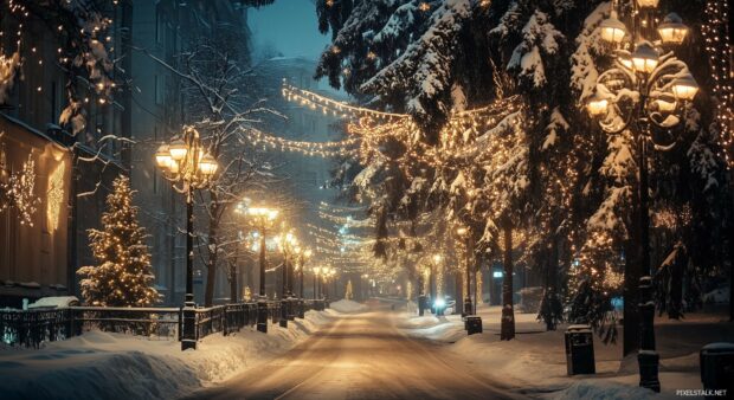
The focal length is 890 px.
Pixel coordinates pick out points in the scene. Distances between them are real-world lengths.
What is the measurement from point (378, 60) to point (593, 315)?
1061 centimetres

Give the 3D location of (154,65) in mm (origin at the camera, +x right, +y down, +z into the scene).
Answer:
(-14528, -9186, 60625)

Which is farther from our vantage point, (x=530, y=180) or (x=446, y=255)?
(x=446, y=255)

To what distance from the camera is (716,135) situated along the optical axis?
64.4 ft

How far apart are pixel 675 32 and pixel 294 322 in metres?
38.4

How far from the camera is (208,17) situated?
74250 millimetres

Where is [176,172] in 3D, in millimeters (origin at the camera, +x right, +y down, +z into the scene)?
(-5136, -752, 23969)

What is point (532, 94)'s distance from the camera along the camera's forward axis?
19297 millimetres

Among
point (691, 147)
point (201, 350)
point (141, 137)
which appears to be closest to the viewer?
point (691, 147)

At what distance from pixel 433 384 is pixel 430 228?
41832mm

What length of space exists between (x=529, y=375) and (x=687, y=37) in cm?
919

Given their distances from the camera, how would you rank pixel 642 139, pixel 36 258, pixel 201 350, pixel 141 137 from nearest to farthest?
pixel 642 139 → pixel 201 350 → pixel 36 258 → pixel 141 137

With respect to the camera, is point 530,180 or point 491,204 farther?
point 491,204

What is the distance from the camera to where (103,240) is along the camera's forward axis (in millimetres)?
32969

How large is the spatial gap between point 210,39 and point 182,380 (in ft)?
106

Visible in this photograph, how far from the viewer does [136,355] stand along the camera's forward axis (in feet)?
59.6

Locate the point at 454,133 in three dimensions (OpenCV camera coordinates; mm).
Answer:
(2594, -1994, 26438)

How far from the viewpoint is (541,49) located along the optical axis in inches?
730

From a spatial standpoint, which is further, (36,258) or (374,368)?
(36,258)

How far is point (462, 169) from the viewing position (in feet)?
99.3

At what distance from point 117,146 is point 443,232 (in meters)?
20.7

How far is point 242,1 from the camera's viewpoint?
3334 cm

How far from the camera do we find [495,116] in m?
26.9
